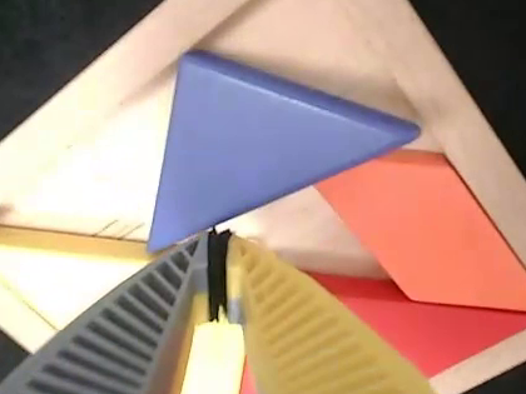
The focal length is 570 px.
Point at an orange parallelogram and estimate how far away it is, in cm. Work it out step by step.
Pixel: (426, 227)
Opposite edges: (391, 278), (482, 210)
Span in pixels = √((482 - 391)² + (278 - 210)²) = 114 px
Real span ≈ 2.5 cm
Distance = focal length · real span / span in pixels = 570 · 2.5 / 114 = 12.5 cm
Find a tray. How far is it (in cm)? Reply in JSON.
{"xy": [446, 108], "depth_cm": 11.5}
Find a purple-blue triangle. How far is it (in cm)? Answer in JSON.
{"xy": [258, 146], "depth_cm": 11.2}
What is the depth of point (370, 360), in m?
0.088
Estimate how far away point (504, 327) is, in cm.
13.6
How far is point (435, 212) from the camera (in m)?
0.124
